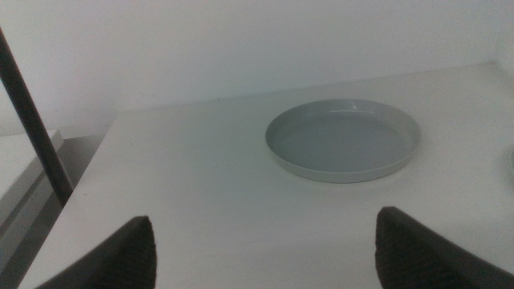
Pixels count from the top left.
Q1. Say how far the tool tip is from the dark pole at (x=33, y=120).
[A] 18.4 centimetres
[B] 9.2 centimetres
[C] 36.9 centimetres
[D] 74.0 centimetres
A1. C

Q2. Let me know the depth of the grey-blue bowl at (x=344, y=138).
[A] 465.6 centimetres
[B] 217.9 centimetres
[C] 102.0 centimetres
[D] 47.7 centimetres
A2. D

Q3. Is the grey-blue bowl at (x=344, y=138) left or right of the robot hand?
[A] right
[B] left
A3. A

